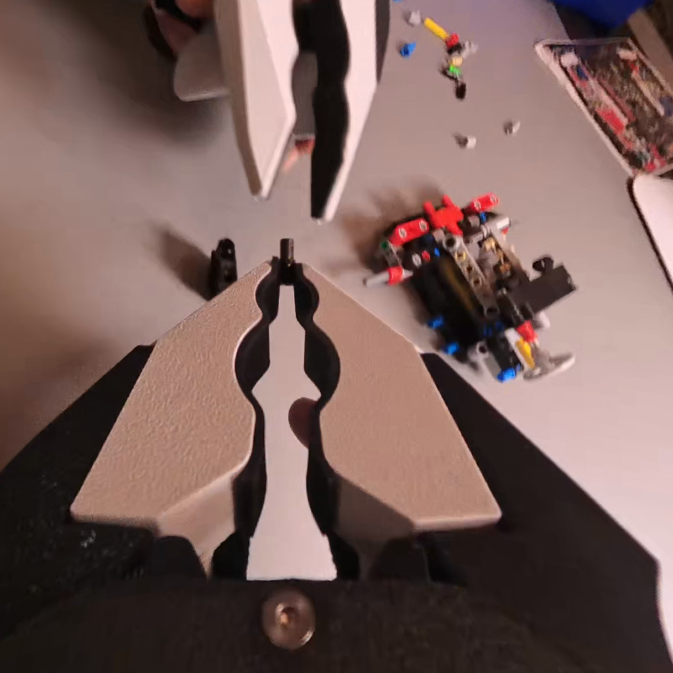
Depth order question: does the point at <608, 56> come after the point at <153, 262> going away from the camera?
Yes

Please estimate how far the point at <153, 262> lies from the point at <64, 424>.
Approx. 13.7cm

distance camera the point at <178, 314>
Approx. 19.3cm

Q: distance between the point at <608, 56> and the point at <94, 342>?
Approx. 59.1cm

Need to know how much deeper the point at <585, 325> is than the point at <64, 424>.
Approx. 24.1cm

